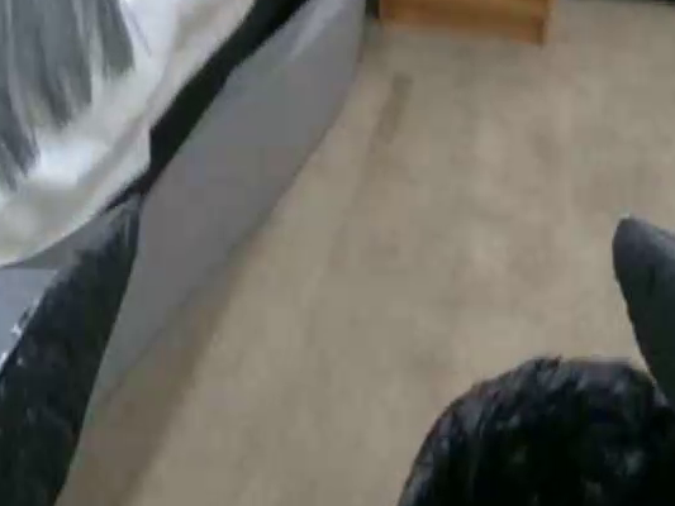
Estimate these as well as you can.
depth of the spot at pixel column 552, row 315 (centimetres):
86
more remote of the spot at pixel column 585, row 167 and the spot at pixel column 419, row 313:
spot at pixel column 585, row 167
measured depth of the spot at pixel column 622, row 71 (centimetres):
135
